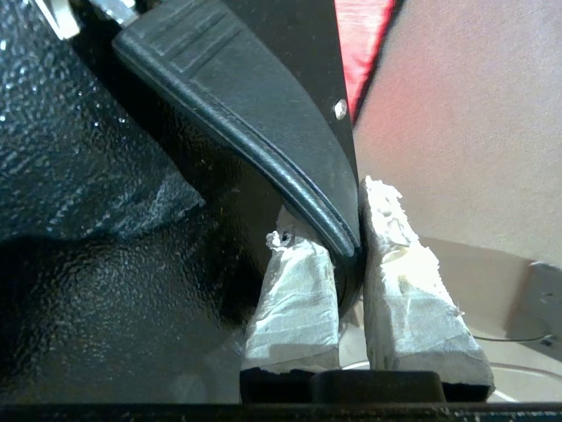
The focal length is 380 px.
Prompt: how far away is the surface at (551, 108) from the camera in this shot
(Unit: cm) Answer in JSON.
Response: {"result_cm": 25.9}

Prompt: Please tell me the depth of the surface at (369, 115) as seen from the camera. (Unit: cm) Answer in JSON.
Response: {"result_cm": 36.5}

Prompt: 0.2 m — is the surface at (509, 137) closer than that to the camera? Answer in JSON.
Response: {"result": false}

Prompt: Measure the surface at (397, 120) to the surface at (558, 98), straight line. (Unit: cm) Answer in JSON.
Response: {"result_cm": 13.2}

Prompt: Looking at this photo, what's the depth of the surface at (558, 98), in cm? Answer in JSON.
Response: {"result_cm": 25.2}

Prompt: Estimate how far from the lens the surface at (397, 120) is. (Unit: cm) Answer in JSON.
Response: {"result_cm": 35.1}

